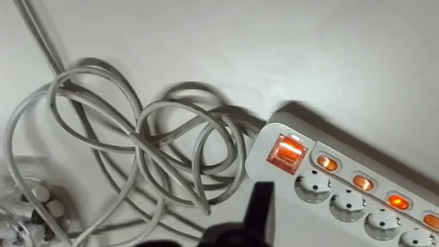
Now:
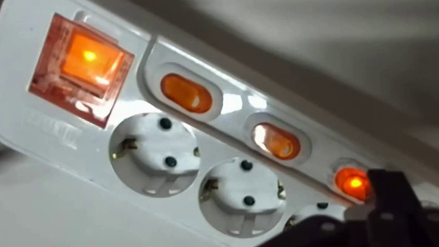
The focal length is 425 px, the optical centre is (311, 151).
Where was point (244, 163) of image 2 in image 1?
[347, 190]
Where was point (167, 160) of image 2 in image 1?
[314, 186]
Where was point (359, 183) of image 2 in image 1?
[399, 201]
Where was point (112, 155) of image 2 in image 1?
[294, 185]
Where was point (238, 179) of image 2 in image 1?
[344, 196]
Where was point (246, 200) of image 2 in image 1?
[347, 205]
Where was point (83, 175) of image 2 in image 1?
[282, 193]
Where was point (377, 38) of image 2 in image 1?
[410, 134]
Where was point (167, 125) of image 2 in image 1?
[315, 172]
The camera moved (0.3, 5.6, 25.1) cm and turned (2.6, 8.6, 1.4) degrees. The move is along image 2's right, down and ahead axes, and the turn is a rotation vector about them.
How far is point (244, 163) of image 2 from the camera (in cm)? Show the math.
Same point in image 1: (347, 190)
Lens distortion: small
With the camera's turn undone = (347, 190) rotated by (-2.6, -8.6, -1.4) degrees = (284, 209)
Parallax in y = 209 - 163 = 46 px
Pixels from centre = 209 - 151 = 58 px
Depth = (focal length · move down - pixels from centre · move ahead) / parallax = (425 · 5.6 - 58 · 25.1) / 46 = (2380 - 1455.8) / 46 = 924.2 / 46 = 20.1 cm
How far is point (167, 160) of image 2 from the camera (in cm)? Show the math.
Same point in image 1: (314, 186)
Lens distortion: small
With the camera's turn undone = (314, 186) rotated by (-2.6, -8.6, -1.4) degrees = (251, 207)
Parallax in x = 251 - 167 = 84 px
Pixels from centre = 251 - 311 = -60 px
Depth = (focal length · move right - pixels from centre · move ahead) / parallax = (425 · 0.3 - (-60) · 25.1) / 84 = (127.5 - (-1506)) / 84 = 1633.5 / 84 = 19.4 cm
